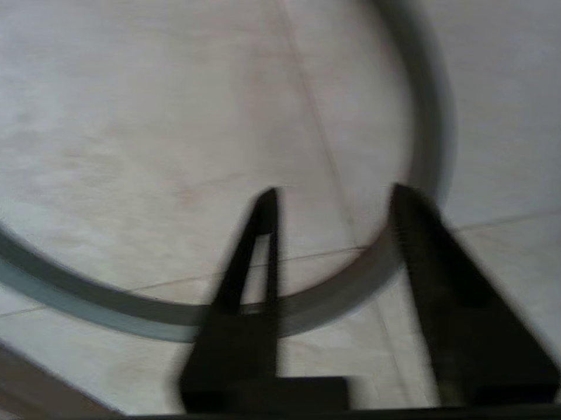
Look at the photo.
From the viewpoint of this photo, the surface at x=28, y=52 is 172 mm away.
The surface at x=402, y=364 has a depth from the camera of 310 mm.
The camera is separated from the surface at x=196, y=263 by 250 mm.
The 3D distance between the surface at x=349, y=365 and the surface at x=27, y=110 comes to 287 mm.
